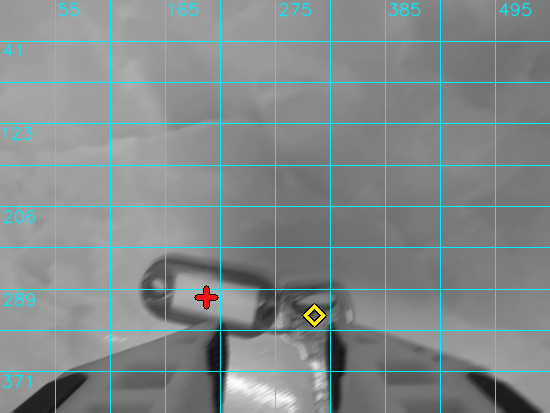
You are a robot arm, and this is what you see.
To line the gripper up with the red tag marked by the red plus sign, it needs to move 25 millimeters left.
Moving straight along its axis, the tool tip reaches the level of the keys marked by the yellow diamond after 21 millimeters.
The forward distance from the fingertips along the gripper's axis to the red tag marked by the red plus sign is 26 millimeters.
